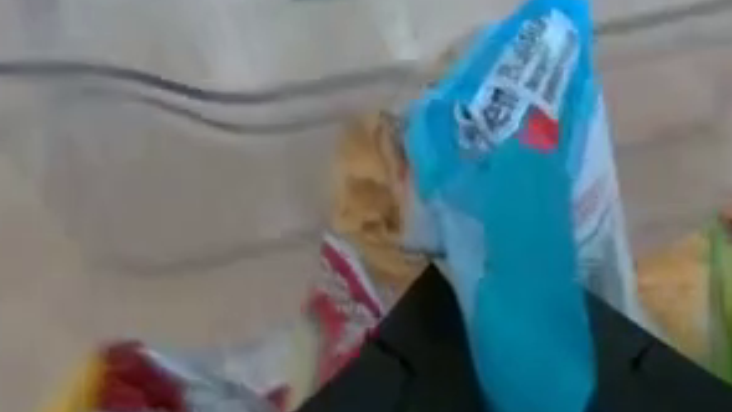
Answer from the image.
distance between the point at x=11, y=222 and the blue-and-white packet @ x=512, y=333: 0.20 m
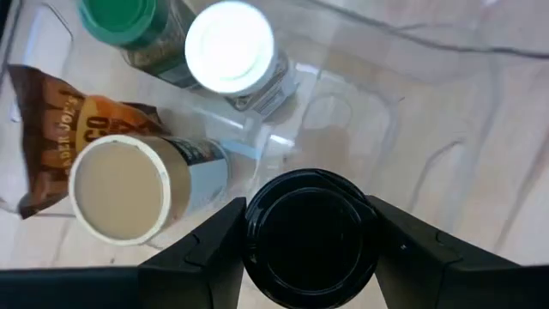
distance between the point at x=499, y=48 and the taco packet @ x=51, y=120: 0.32 m
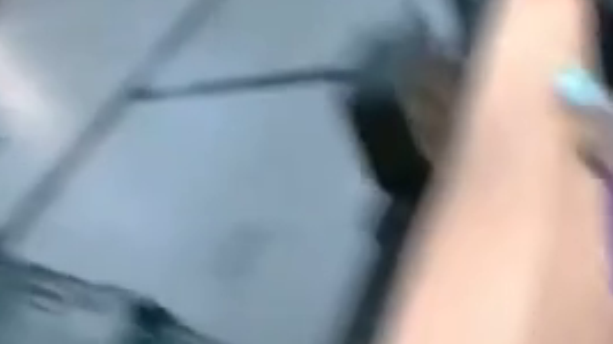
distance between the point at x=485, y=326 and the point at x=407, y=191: 0.07 m
